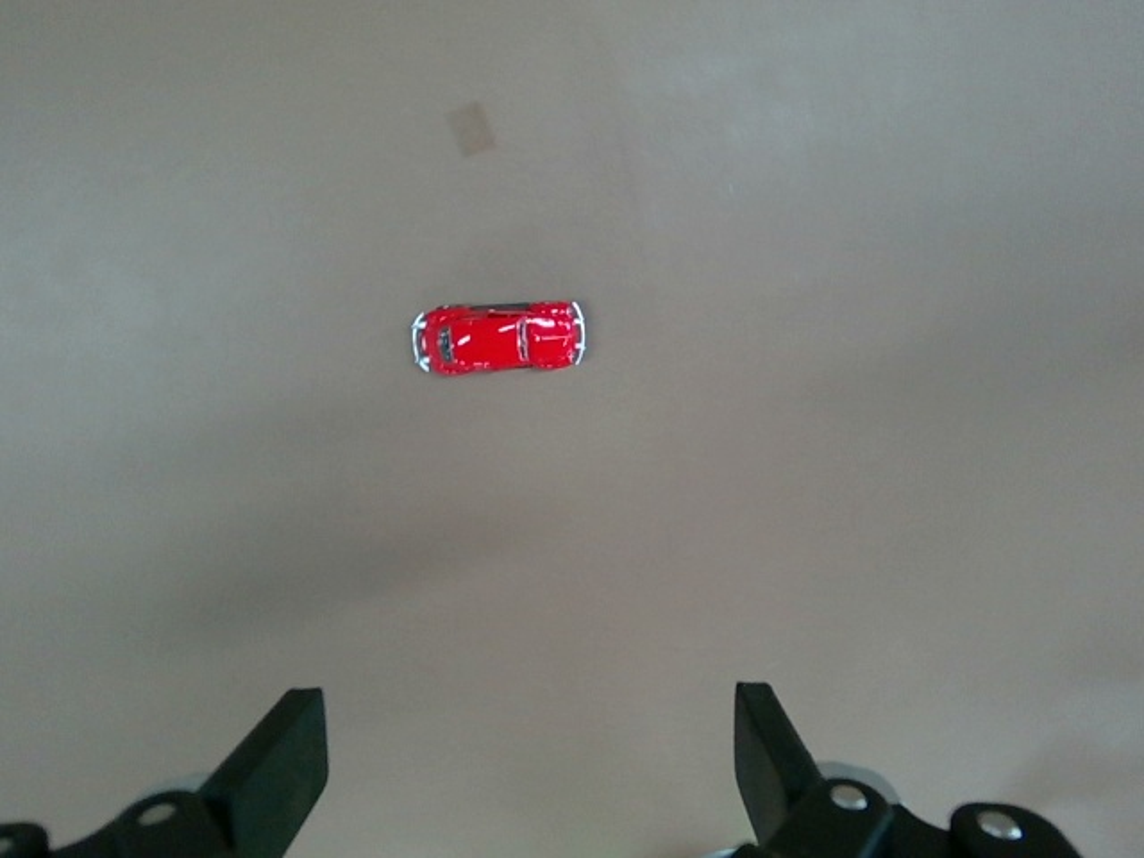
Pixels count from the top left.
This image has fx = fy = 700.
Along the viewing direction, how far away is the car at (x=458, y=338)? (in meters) 0.465 meters
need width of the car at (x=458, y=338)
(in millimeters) 43 millimeters
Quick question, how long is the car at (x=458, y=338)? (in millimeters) 120 millimeters
